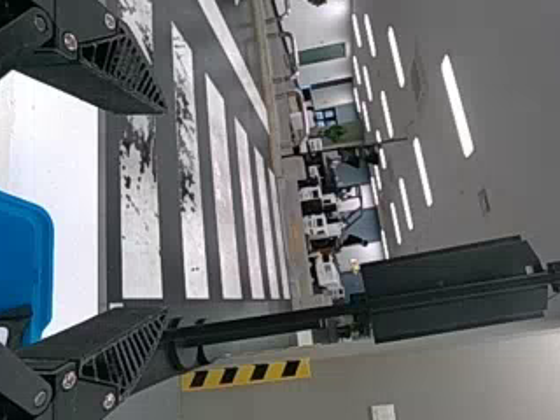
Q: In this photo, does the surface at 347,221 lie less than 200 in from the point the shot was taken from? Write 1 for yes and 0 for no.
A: 0
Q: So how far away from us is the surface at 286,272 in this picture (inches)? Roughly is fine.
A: About 250 in from the camera.
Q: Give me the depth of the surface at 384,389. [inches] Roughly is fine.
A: Close to 79 in.
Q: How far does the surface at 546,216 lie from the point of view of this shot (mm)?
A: Roughly 2767 mm.
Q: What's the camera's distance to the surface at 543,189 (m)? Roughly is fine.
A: It's roughly 2.76 m from the lens.
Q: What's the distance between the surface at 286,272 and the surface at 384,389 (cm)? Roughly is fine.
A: Approximately 435 cm.
